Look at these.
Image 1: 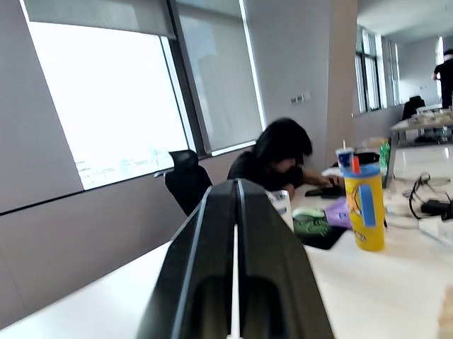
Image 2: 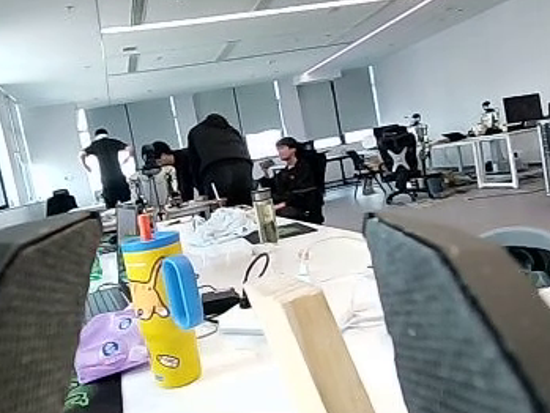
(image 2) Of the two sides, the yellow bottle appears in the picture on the left.
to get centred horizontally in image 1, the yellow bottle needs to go left.
